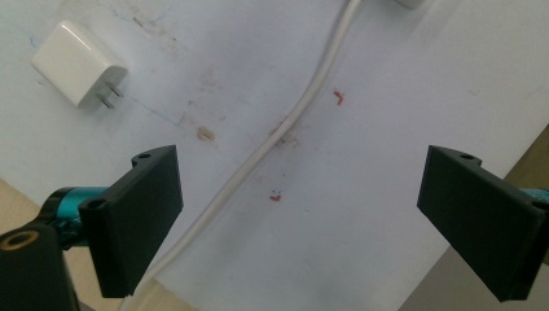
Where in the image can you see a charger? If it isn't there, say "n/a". (77, 62)
